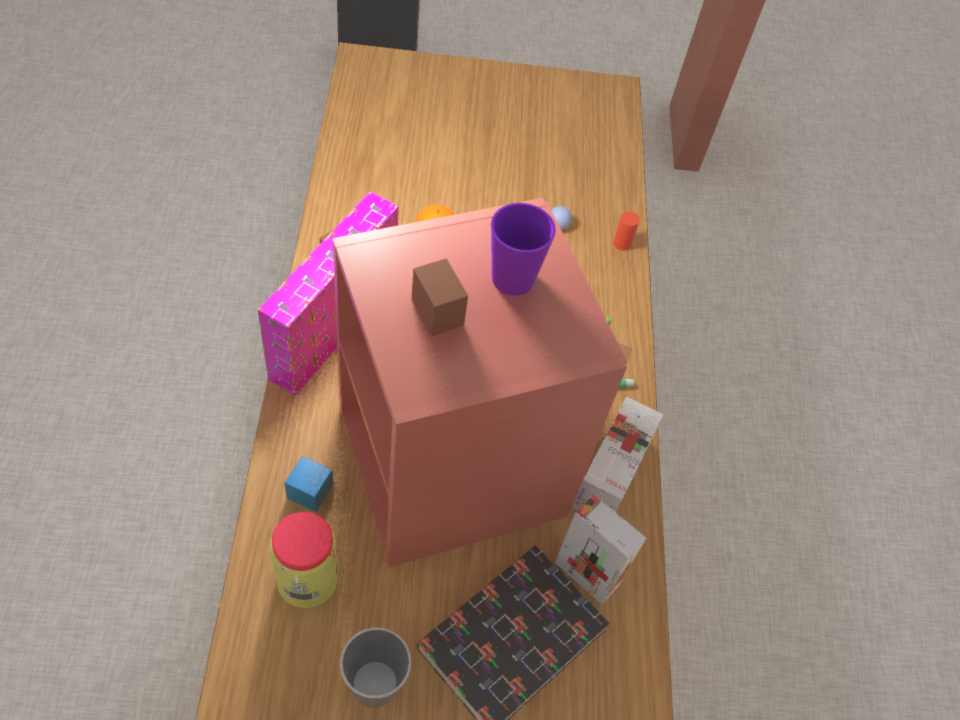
Q: How far would I have to move to get from the cube located at (309, 483) to the box located at (311, 303) in a straight line? Give it in m.
A: About 0.26 meters.
Q: Is pixel (506, 713) out past 2 meters from the camera? Answer yes or no.
A: No.
Q: how far away is the cube located at (309, 483) from the camera in this shot
Give it in m.
A: About 1.41 meters.
Q: How far apart are the jar located at (304, 559) and pixel (177, 240) in real space, point to point? Give it in m.
A: About 1.52 meters.
Q: i need the depth for the box located at (311, 303)
Give it in m.
A: About 1.43 meters.
